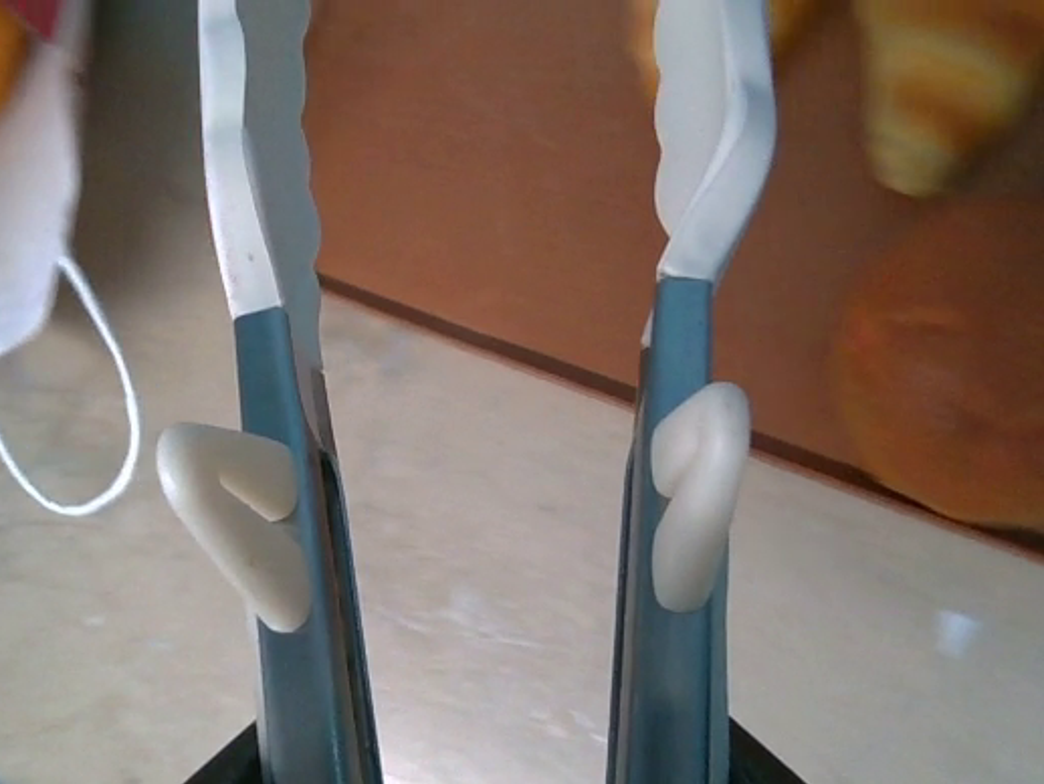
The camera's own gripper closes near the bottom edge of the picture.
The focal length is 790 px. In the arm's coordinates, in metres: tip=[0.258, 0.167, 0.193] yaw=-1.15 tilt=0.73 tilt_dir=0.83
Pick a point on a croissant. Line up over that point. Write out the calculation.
Croissant: at (952, 65)
Going straight down, the gripper lands at: (681, 666)
Gap right in the picture ≈ 0.094 m
Gap up in the picture ≈ 0.177 m
Picture right, in the arm's axes = (cos(yaw), sin(yaw)) = (cos(-1.15), sin(-1.15)) = (0.408, -0.913)
Picture up, in the arm's axes = (-sin(yaw), cos(yaw)) = (0.913, 0.408)
Move = gap right * picture right + gap up * picture up = 0.094 * (0.408, -0.913) + 0.177 * (0.913, 0.408) = (0.200, -0.014) m
Target = tip + move = (0.258, 0.167) + (0.200, -0.014) = (0.458, 0.153) m
Length of the move = sqrt(0.200^2 + (-0.014)^2) = 0.200 m
Lined up before moving (within 0.02 m)? 0.200 >= 0.02, so no
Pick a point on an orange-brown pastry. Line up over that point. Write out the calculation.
Orange-brown pastry: at (978, 354)
Going straight down, the gripper lands at: (681, 666)
Gap right in the picture ≈ 0.087 m
Gap up in the picture ≈ 0.083 m
Picture right, in the arm's axes = (cos(yaw), sin(yaw)) = (cos(-1.15), sin(-1.15)) = (0.408, -0.913)
Picture up, in the arm's axes = (-sin(yaw), cos(yaw)) = (0.913, 0.408)
Move = gap right * picture right + gap up * picture up = 0.087 * (0.408, -0.913) + 0.083 * (0.913, 0.408) = (0.111, -0.046) m
Target = tip + move = (0.258, 0.167) + (0.111, -0.046) = (0.369, 0.121) m
Length of the move = sqrt(0.111^2 + (-0.046)^2) = 0.120 m
Lined up before moving (within 0.02 m)? 0.120 >= 0.02, so no
